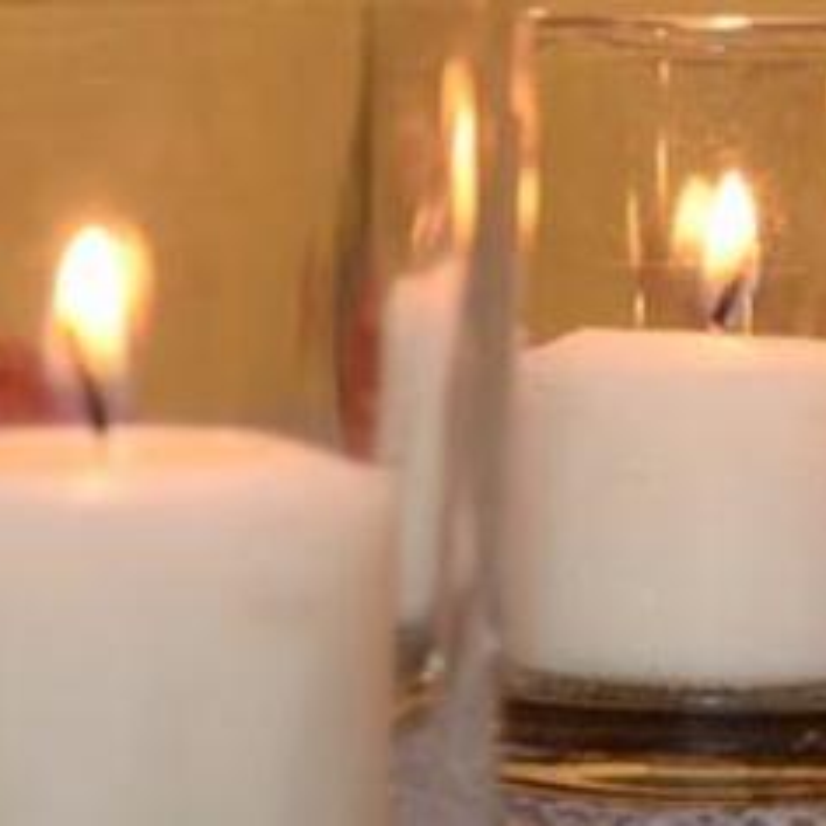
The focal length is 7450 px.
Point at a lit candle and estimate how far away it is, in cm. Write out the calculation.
Position in the image: (715, 491)
Opposite edges: (673, 684), (750, 187)
Span in pixels = sqrt((750 - 673)^2 + (684 - 187)^2) = 503 px
Actual span: about 5.1 cm
Depth = focal length * actual span / span in pixels = 7450 * 5.1 / 503 = 75.5 cm
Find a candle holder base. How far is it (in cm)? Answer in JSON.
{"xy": [740, 750], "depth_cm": 74.3}
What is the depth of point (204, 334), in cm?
62.9
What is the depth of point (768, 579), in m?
0.753
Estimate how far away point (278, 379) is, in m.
0.631
